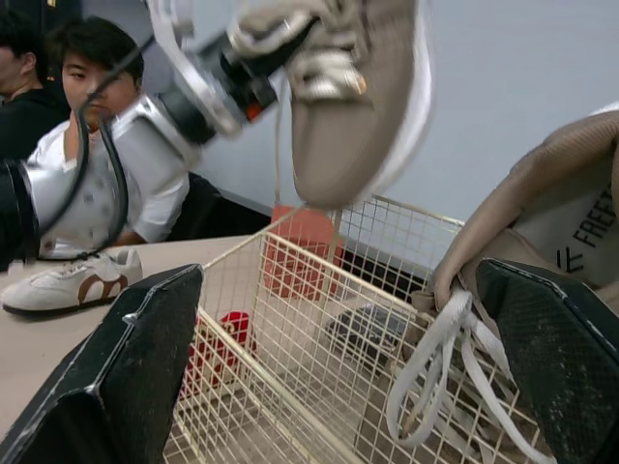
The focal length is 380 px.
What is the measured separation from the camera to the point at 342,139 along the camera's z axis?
203mm

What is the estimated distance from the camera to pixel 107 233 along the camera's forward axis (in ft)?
0.811

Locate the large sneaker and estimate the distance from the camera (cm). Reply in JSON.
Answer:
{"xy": [353, 97], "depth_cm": 19.6}

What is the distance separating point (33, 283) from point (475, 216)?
1.611 ft

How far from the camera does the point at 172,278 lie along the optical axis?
84mm

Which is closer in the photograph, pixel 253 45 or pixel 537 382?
pixel 537 382

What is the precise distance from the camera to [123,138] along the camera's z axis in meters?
0.233

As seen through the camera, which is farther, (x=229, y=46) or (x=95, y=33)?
(x=95, y=33)

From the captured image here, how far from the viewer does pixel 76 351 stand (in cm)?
6.1

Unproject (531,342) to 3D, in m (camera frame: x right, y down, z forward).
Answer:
(0.047, 0.023, 0.079)

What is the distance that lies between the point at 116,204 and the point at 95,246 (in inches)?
1.39

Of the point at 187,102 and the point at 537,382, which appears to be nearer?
the point at 537,382

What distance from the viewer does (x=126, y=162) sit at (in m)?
0.238

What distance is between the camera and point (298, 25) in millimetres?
207

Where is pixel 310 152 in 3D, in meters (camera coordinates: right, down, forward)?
(0.001, -0.047, 0.213)

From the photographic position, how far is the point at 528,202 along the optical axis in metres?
0.163

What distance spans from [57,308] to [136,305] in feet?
1.522

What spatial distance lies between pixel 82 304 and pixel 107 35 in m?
0.696
